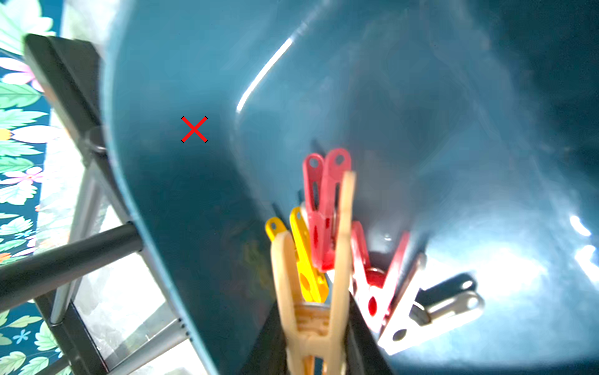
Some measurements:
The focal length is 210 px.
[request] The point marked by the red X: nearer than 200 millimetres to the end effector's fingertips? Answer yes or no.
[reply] yes
